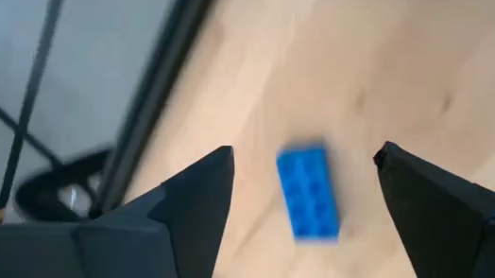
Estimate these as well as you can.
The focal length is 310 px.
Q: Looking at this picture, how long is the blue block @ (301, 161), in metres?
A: roughly 0.063 m
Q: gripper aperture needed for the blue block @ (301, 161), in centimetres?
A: roughly 3.3 cm
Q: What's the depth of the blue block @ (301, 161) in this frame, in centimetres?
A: roughly 21.1 cm
